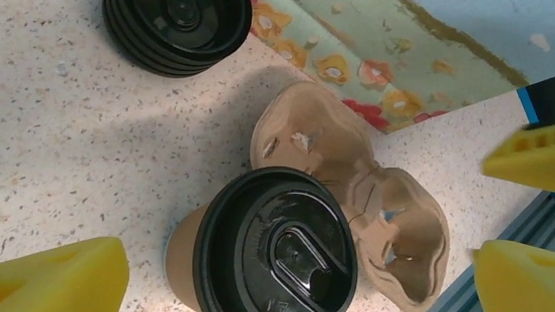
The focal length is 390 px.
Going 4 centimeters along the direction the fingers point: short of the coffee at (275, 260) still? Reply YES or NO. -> YES
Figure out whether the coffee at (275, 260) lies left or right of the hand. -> left
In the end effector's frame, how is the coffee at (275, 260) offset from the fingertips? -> left by 1.1 centimeters, then down by 6.8 centimeters, then forward by 6.2 centimeters
